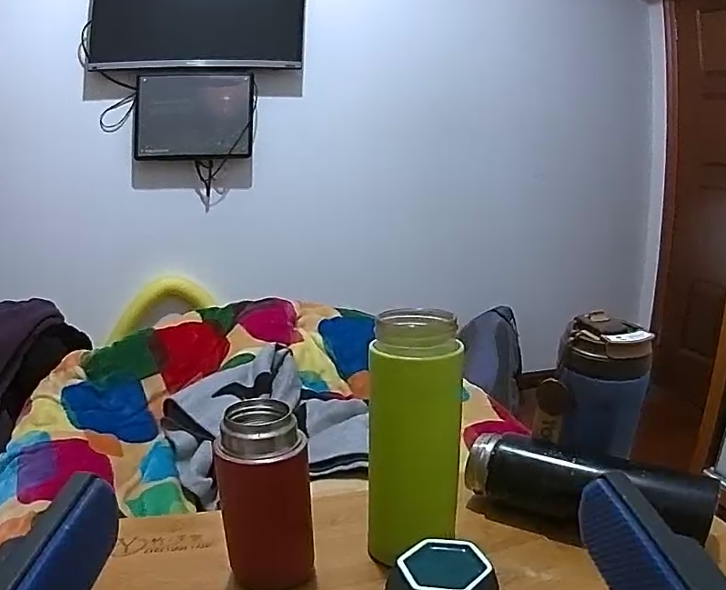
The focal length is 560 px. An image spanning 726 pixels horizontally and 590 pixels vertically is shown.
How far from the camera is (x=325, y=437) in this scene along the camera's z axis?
73.3cm

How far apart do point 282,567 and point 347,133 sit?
6.043 feet

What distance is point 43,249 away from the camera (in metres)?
1.748

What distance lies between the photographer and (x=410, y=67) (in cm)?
202.4

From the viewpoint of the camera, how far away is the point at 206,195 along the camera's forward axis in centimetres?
190.1

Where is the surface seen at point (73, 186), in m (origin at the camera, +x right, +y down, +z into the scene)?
(-1.007, -0.387, 1.742)

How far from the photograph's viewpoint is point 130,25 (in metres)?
1.633

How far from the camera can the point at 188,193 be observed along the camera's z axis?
1881mm

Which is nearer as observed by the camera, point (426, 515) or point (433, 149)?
point (426, 515)

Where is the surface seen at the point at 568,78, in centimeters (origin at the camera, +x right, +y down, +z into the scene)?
(91.2, -96.8, 224.3)

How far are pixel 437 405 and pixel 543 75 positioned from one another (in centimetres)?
224.1

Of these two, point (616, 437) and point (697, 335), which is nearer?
point (616, 437)

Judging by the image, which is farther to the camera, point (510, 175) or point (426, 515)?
point (510, 175)

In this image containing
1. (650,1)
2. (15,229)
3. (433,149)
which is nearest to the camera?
(15,229)

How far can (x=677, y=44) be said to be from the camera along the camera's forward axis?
7.259 feet

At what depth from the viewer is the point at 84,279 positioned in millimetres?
1820

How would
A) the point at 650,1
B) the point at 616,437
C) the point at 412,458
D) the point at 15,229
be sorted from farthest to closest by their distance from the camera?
1. the point at 650,1
2. the point at 15,229
3. the point at 616,437
4. the point at 412,458

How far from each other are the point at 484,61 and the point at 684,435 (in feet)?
6.036

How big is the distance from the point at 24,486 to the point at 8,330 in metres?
0.387

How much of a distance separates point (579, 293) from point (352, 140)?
1.262 meters

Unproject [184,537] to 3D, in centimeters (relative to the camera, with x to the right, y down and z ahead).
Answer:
(-14.4, 19.5, 40.4)

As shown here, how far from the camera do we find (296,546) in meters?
0.343

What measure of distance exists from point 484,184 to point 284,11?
3.402 ft
